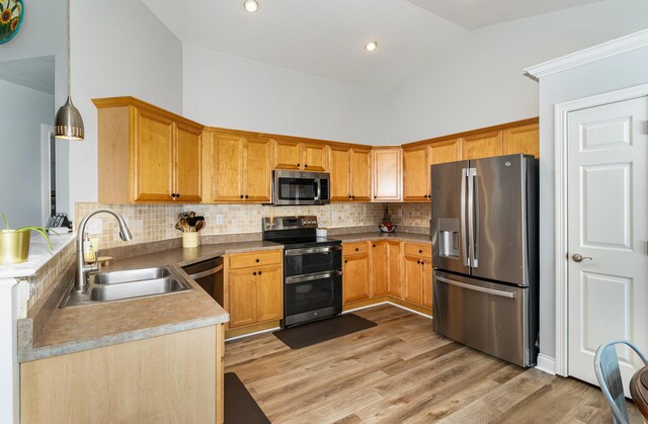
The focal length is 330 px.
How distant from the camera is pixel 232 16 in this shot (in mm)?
3348

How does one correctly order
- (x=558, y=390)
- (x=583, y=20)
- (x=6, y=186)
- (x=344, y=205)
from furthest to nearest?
(x=344, y=205), (x=583, y=20), (x=558, y=390), (x=6, y=186)

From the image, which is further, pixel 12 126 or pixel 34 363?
pixel 12 126

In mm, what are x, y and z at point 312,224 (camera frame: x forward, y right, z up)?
(4508, -159, -166)

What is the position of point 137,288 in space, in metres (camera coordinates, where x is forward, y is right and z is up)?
(2.15, -1.22, -0.50)

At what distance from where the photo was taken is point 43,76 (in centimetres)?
241

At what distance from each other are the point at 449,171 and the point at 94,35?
3281 mm

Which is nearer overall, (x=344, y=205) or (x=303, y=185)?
(x=303, y=185)

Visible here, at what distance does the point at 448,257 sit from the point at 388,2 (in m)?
2.74

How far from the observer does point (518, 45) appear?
3646 mm

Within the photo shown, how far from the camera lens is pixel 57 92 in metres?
2.46

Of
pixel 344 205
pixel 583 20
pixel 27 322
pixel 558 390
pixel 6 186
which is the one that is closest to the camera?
pixel 27 322

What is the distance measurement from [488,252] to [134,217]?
3219 mm

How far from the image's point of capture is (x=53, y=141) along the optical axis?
2.49m

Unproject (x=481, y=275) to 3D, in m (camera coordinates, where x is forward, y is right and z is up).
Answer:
(3.01, 1.43, -0.58)

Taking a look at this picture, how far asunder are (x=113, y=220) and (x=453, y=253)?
3.13m

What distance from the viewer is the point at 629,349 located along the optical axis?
233 centimetres

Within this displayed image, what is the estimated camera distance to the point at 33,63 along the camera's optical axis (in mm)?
2307

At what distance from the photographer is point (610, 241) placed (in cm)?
238

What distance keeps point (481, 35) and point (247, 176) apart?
10.7 feet

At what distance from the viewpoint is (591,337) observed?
248 cm

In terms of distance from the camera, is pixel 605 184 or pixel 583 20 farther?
pixel 583 20

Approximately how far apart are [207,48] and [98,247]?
243cm
